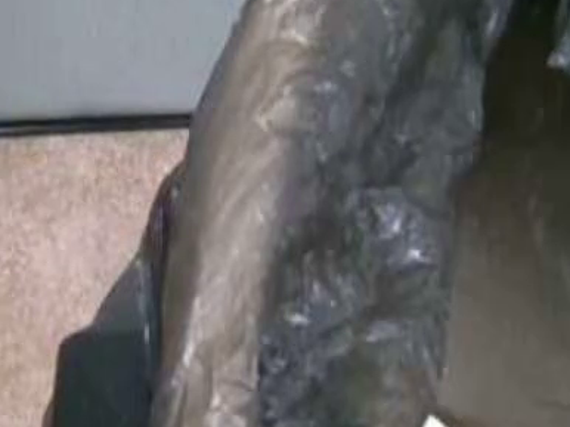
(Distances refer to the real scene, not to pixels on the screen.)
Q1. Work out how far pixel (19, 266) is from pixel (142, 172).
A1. around 16.3 cm

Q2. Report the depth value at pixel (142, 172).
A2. around 76.6 cm

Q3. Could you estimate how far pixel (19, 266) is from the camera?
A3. around 65.3 cm

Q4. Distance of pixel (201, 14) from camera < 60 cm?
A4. no

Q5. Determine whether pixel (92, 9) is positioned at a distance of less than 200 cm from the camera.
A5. yes

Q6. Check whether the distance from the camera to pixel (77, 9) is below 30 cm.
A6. no

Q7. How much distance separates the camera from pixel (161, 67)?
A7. around 74.9 cm

